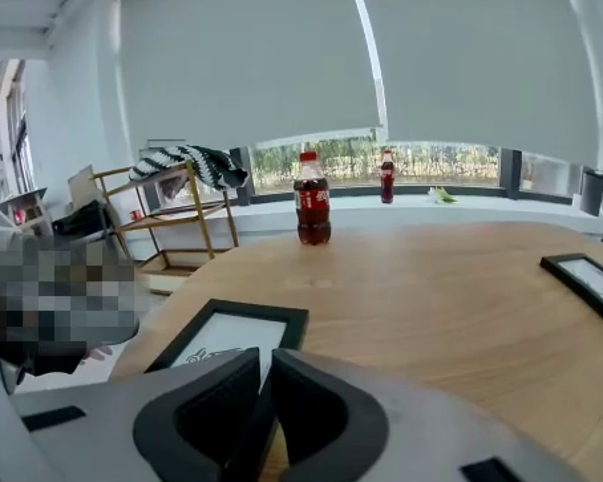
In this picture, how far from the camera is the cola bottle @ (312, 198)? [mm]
328

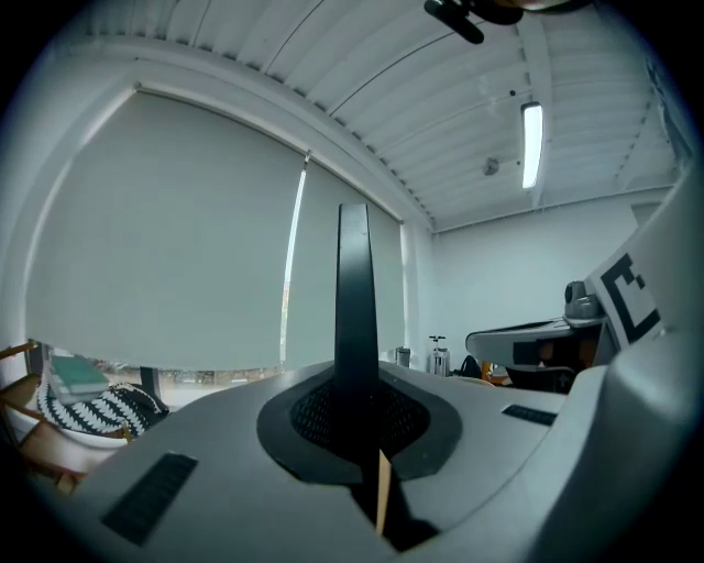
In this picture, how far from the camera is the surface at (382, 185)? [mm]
2003

